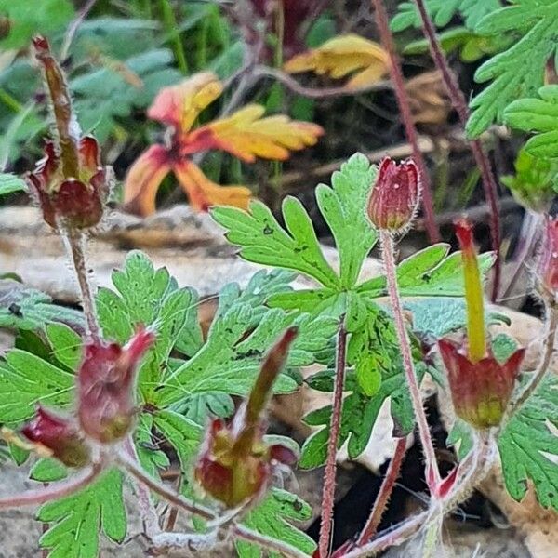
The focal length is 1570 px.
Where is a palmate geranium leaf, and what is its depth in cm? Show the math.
Pixel: (349, 245)
Opposite edges: (215, 218), (483, 271)
Apparent size = sqrt((483 - 215)**2 + (271 - 218)**2) = 273 px
Real size ~ 3.2 cm
Depth = focal length * real size / apparent size = 1570 * 3.2 / 273 = 18.4 cm
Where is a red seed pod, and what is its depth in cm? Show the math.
Pixel: (68, 159)
Opposite edges: (44, 38), (79, 228)
Apparent size = sqrt((79 - 44)**2 + (228 - 38)**2) = 193 px
Real size ~ 1.9 cm
Depth = focal length * real size / apparent size = 1570 * 1.9 / 193 = 15.5 cm
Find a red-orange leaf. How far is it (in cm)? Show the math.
Pixel: (209, 136)
Opposite edges: (129, 169), (319, 126)
Apparent size = sqrt((319 - 129)**2 + (169 - 126)**2) = 195 px
Real size ~ 3.2 cm
Depth = focal length * real size / apparent size = 1570 * 3.2 / 195 = 25.8 cm
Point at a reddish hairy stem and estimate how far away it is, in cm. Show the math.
Pixel: (409, 361)
Opposite edges: (381, 231), (433, 485)
Apparent size = sqrt((433 - 381)**2 + (485 - 231)**2) = 259 px
Real size ~ 2.7 cm
Depth = focal length * real size / apparent size = 1570 * 2.7 / 259 = 16.4 cm
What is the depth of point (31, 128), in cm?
26.9
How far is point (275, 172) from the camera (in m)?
0.281
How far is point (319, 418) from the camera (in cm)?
18.1
